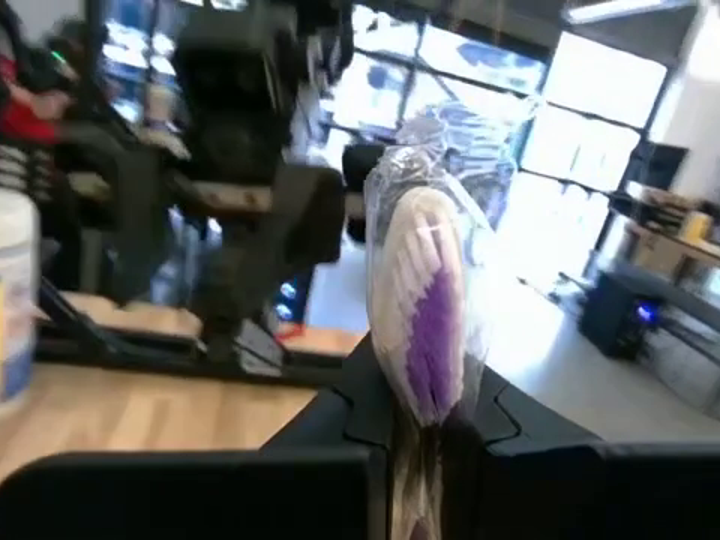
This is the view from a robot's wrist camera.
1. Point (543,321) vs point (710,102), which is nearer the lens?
point (543,321)
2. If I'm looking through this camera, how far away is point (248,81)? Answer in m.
approximately 0.23 meters
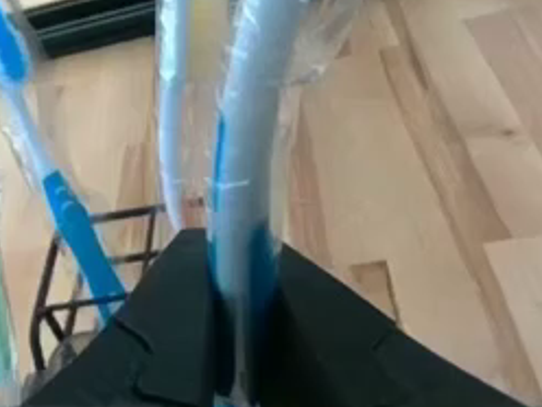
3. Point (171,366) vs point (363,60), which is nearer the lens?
point (171,366)
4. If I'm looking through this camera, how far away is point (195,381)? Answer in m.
approximately 0.07 meters
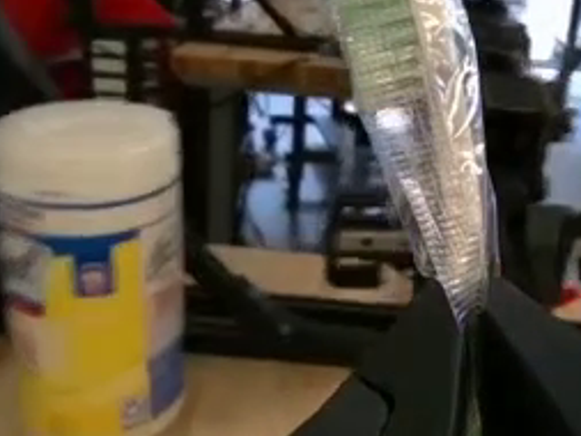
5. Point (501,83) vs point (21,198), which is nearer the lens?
point (501,83)
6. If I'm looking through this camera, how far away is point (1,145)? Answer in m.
approximately 0.45 meters
